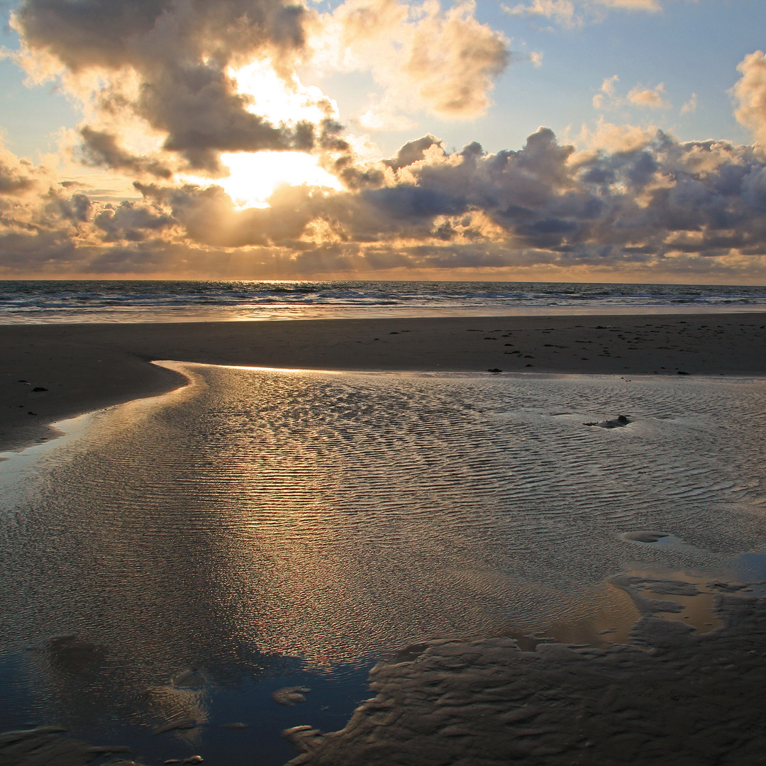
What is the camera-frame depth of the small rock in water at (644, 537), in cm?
520.3
